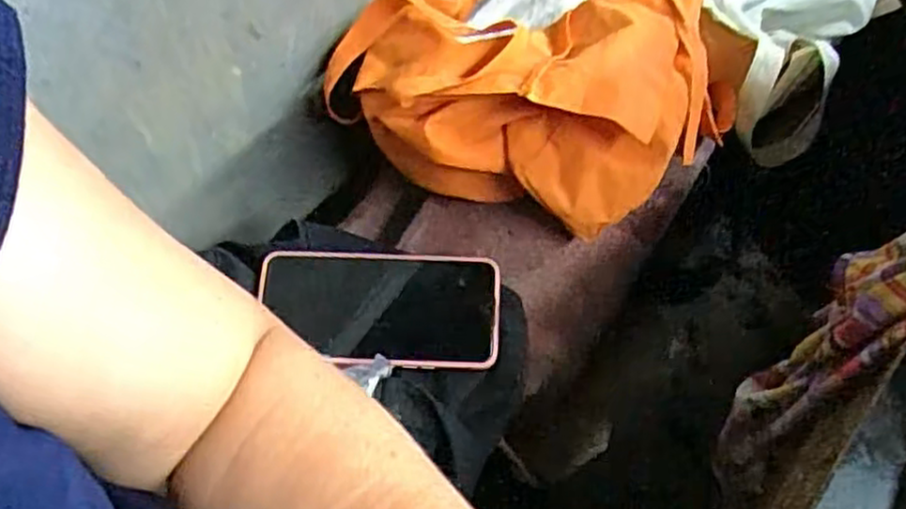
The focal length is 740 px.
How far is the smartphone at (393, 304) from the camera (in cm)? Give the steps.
Edge pixels: (259, 300), (500, 308)
Physical span parallel to the image plane ≈ 16.5 cm
Span in pixels = sqrt((500 - 259)^2 + (308 - 300)^2) = 241 px
Distance from the camera = focal length * physical span / span in pixels = 740 * 16.5 / 241 = 50.7 cm
